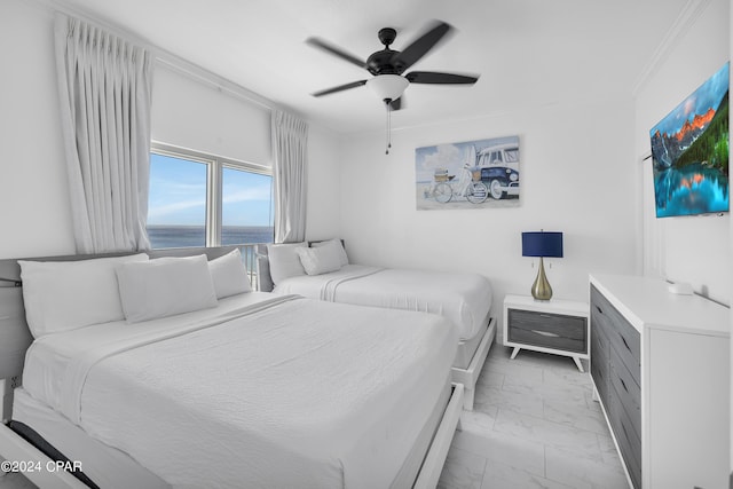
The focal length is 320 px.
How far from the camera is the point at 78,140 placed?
2.09 metres

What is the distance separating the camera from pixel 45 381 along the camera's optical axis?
1.54 m

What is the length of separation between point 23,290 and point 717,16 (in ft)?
13.4

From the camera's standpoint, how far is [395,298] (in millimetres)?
2830

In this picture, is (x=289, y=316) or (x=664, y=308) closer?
(x=664, y=308)

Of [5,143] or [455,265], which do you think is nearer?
[5,143]

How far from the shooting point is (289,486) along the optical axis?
2.77ft

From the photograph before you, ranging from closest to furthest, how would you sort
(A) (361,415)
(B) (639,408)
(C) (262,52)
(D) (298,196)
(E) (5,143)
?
(A) (361,415)
(B) (639,408)
(E) (5,143)
(C) (262,52)
(D) (298,196)

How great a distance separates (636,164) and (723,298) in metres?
2.15

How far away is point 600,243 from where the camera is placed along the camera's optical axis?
3.38 m

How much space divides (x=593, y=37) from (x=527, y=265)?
2.24 m

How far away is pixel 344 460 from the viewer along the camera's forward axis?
2.81 ft

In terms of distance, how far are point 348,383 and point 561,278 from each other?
3.23 metres

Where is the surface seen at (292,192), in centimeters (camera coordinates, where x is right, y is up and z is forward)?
(-90, 63, 387)

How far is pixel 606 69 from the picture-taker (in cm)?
274

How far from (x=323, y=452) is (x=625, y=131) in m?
4.04

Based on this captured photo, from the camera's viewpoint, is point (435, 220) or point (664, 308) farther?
point (435, 220)

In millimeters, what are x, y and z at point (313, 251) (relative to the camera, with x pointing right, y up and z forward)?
(-614, -79, 3670)

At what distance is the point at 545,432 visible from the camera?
2078 millimetres

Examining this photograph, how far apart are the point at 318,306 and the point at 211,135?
6.48ft

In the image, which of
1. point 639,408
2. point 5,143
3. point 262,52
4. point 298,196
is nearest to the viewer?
point 639,408

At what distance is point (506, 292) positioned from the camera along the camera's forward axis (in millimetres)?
3791

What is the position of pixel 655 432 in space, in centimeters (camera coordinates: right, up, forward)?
(114, -74, 126)
